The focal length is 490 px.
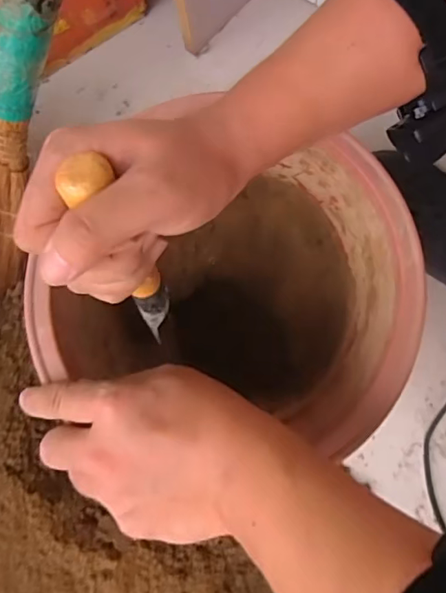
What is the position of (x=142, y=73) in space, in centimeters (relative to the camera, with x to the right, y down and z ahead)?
(-10.0, -28.0, 55.5)

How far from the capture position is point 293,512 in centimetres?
25.9

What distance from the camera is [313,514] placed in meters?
0.253

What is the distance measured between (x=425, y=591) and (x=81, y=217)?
18.5 cm

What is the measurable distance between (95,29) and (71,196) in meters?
0.438

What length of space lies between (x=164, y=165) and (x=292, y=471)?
165 mm

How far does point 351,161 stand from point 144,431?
0.230 m

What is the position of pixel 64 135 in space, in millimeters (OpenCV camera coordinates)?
(-70, -73, 207)

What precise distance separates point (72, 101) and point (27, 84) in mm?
197

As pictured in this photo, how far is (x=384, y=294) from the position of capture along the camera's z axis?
0.374m

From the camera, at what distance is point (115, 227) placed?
0.195 metres

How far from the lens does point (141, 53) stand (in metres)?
0.554

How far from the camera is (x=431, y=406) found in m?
0.527

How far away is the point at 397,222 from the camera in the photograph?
354 millimetres

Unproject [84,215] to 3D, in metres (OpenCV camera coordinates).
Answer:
(-0.054, -0.036, 0.193)

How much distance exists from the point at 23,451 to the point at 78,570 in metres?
0.092

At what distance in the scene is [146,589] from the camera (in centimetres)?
45.6

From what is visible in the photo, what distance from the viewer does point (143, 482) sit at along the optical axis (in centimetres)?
31.5
